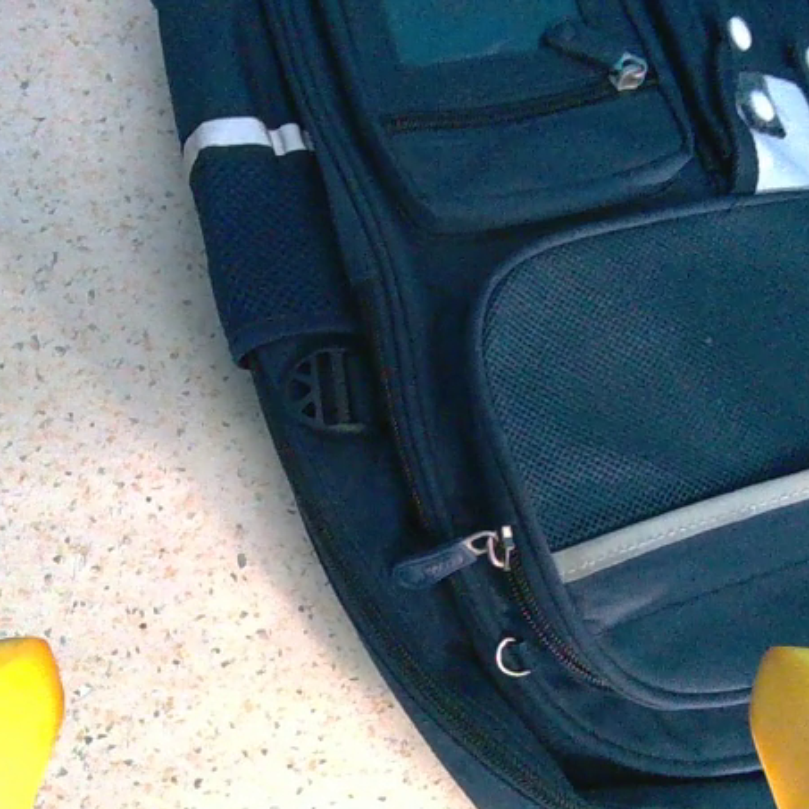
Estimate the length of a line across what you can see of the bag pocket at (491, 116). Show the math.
True size ≈ 12.1 cm
Endpoints: (356, 116), (683, 116)
Apparent size = 683 - 356 = 327 px
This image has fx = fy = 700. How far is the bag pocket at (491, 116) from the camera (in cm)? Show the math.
Distance = focal length × true size / apparent size = 700 × 12.1 / 327 = 25.9 cm
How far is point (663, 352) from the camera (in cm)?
23.1
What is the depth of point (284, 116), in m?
0.26
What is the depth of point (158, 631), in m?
0.25
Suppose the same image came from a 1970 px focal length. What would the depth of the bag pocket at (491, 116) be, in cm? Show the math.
Distance = focal length × true size / apparent size = 1970 × 12.1 / 327 = 72.9 cm
